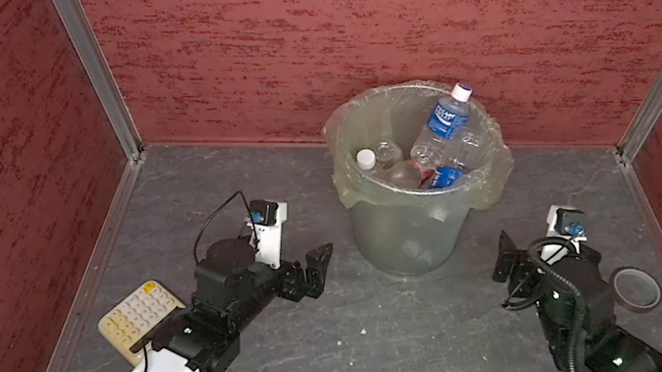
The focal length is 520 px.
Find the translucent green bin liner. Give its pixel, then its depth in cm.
(411, 140), 97.2 cm
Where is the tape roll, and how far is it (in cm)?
(635, 289), 100.3 cm
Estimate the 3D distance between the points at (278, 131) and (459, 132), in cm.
51.2
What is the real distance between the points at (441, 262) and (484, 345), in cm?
17.7
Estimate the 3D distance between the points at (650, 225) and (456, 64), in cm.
56.6
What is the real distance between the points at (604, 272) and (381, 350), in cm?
47.4
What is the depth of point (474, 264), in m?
1.041
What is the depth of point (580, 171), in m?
1.201
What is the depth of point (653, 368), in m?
0.559
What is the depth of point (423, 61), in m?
1.077
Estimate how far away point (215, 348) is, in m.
0.592
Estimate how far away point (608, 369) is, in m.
0.565
